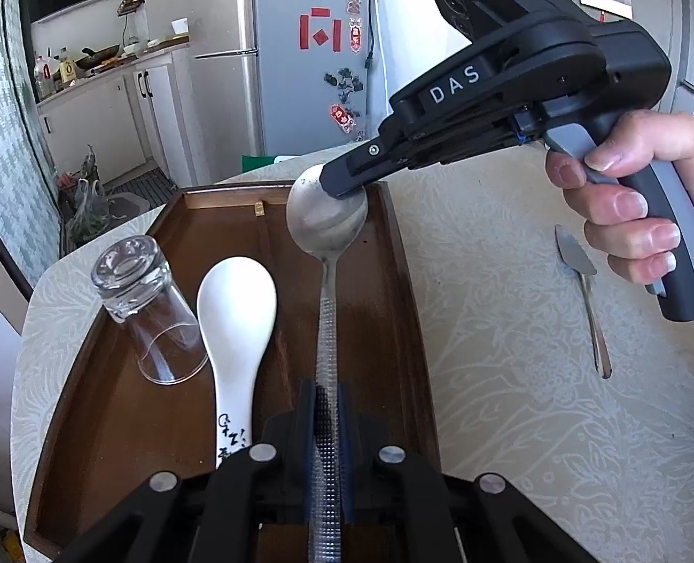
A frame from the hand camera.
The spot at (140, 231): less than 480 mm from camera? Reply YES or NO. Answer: YES
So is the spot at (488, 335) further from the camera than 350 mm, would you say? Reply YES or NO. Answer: NO
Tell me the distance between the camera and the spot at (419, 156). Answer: About 155 mm
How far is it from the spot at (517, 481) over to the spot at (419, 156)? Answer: About 167 mm
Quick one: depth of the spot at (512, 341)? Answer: About 180 mm
